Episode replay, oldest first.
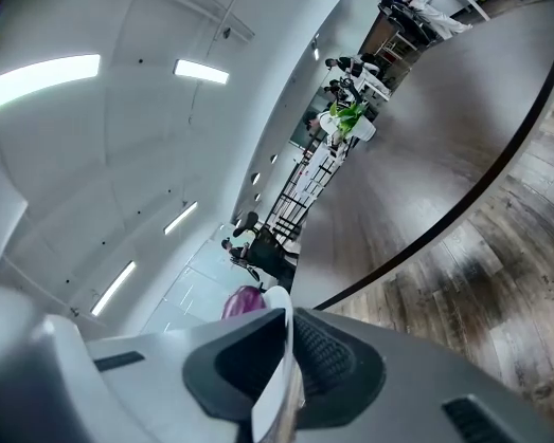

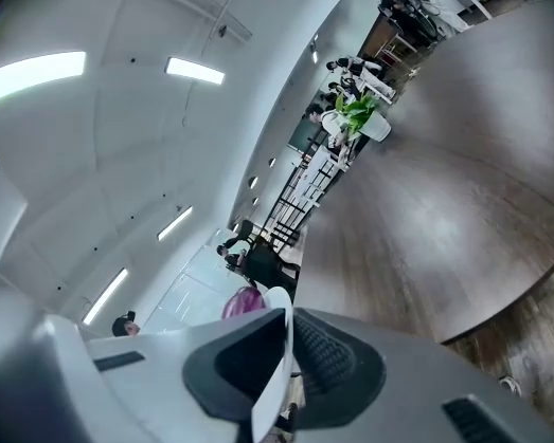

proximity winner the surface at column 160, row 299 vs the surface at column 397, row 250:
the surface at column 397, row 250
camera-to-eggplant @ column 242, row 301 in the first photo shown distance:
0.5 feet
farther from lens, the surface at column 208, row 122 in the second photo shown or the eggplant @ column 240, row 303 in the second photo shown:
the surface at column 208, row 122 in the second photo shown
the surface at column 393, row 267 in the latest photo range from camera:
0.7 feet
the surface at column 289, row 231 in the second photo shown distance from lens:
14.6 feet
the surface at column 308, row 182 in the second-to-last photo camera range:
10.5 feet
